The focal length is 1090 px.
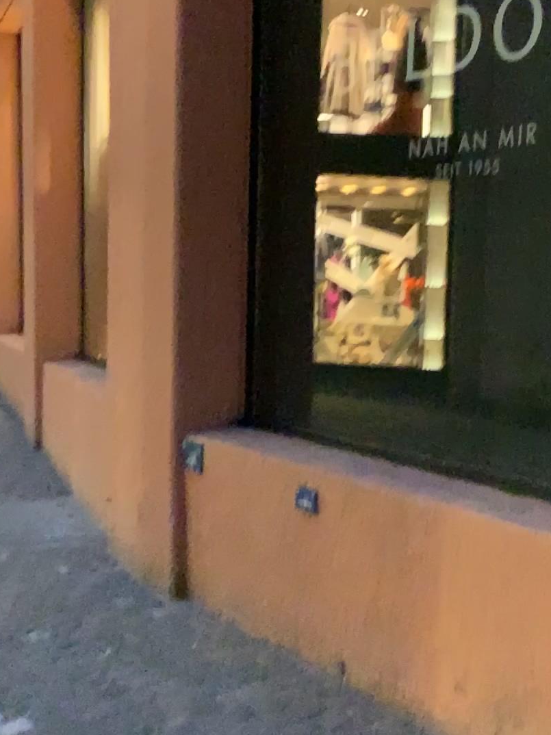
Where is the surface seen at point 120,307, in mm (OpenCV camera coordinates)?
(-640, -246, 4557)

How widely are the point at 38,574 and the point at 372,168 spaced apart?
6.96 ft

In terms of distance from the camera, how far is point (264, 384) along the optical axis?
4.20 meters

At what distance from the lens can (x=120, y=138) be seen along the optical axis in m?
4.48

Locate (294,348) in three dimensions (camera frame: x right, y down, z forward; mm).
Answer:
(73, -69, 4040)

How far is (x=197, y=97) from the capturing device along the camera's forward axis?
4.02 meters

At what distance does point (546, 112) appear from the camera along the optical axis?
2951 millimetres

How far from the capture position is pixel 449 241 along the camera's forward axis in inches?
130

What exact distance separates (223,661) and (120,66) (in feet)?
7.78

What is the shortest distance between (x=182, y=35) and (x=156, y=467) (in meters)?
1.61

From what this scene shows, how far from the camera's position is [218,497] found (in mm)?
3921

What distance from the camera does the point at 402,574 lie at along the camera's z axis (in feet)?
10.0

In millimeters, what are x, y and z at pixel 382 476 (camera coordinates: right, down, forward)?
(314, 322, 3184)

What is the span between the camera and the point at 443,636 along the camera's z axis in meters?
2.92

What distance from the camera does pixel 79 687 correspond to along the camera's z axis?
3346 millimetres
